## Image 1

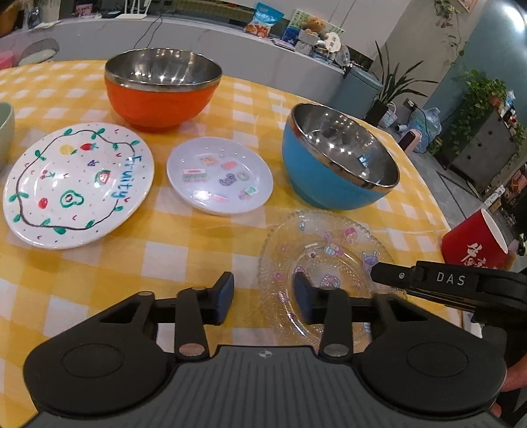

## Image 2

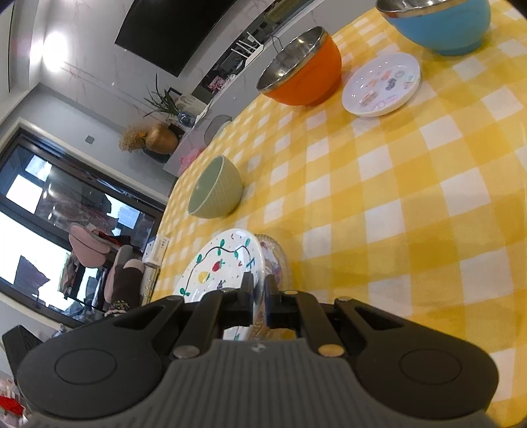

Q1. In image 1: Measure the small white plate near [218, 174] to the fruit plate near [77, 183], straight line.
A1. 126 millimetres

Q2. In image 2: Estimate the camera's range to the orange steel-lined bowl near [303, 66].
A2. 223 millimetres

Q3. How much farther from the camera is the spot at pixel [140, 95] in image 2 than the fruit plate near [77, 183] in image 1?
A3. 1762 millimetres

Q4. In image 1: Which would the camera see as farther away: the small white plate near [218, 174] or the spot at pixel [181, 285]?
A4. the small white plate near [218, 174]

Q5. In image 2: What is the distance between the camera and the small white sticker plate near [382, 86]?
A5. 199 millimetres

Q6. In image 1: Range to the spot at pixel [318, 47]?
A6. 1305 millimetres

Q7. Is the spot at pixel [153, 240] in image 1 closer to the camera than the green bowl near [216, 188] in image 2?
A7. yes

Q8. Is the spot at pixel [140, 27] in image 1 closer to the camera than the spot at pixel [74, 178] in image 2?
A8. yes

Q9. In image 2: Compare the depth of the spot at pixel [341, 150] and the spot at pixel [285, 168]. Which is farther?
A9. the spot at pixel [285, 168]

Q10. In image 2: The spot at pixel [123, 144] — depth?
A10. 2196 millimetres

